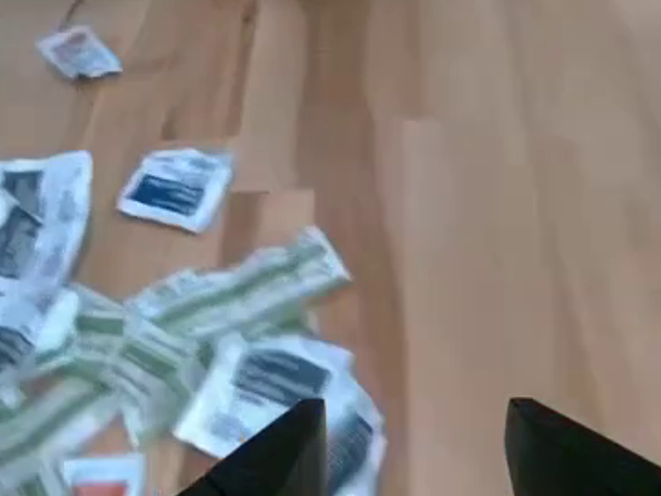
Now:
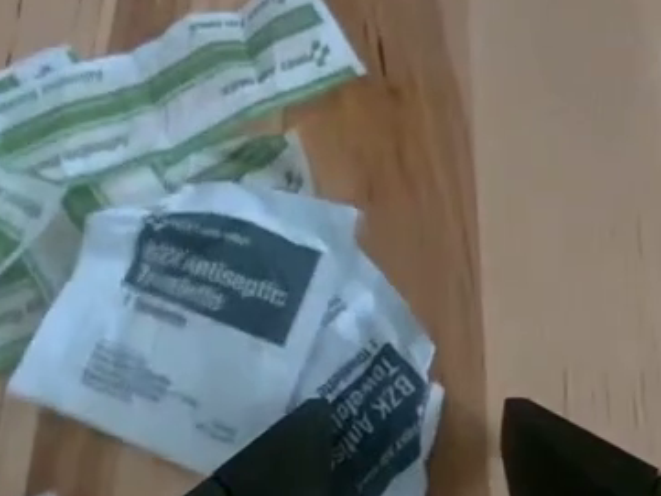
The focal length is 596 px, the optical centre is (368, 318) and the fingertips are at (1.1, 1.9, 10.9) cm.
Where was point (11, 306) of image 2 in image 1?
[169, 401]
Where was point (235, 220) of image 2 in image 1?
[286, 354]
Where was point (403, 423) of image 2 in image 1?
[366, 454]
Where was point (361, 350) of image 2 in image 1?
[347, 419]
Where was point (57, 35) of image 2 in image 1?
[188, 262]
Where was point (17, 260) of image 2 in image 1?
[173, 377]
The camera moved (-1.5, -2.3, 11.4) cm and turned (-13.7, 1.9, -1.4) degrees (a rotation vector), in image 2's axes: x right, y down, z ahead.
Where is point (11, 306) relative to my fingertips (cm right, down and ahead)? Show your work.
Same point in image 1: (169, 401)
Lens distortion: small
Corrected for the turn = (169, 401) rotated by (13.7, -1.9, 1.4) degrees = (147, 253)
Shift in x = 147 - 11 = 136 px
Pixels from centre = 147 - 368 = -221 px
Depth = (focal length * move right - pixels from centre * move ahead) / shift = (596 * (-1.5) - (-221) * 11.4) / 136 = (-894 - (-2519.4)) / 136 = 1625.4 / 136 = 12.0 cm
Right of the camera = (x - centre x) * depth / focal length = (11 - 368) * 12.0 / 596 = -7.2 cm
Down from the camera = (y - centre y) * depth / focal length = (306 - 318) * 12.0 / 596 = -0.2 cm
Offset = (right, down, depth) - fingertips = (-7.2, -0.2, 12.0) - (1.1, 1.9, 10.9) = (-8.3, -2.1, 1.1) cm
Would the fingertips close on that exact spot? no
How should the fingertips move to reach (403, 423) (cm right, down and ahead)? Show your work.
Same point in image 1: (366, 454)
Lens distortion: small
Corrected for the turn = (366, 454) rotated by (13.7, -1.9, 1.4) degrees = (345, 309)
Shift in y = 309 - 423 = -114 px
Pixels from centre = 309 - 318 = -9 px
Depth = (focal length * move down - pixels from centre * move ahead) / shift = (596 * (-2.3) - (-9) * 11.4) / (-114) = (-1370.8 - (-102.6)) / (-114) = -1268.2 / (-114) = 11.1 cm
Right of the camera = (x - centre x) * depth / focal length = (403 - 368) * 11.1 / 596 = 0.7 cm
Down from the camera = (y - centre y) * depth / focal length = (423 - 318) * 11.1 / 596 = 2.0 cm
Offset = (right, down, depth) - fingertips = (0.7, 2.0, 11.1) - (1.1, 1.9, 10.9) = (-0.4, 0.1, 0.2) cm
Would the fingertips close on that exact spot? yes
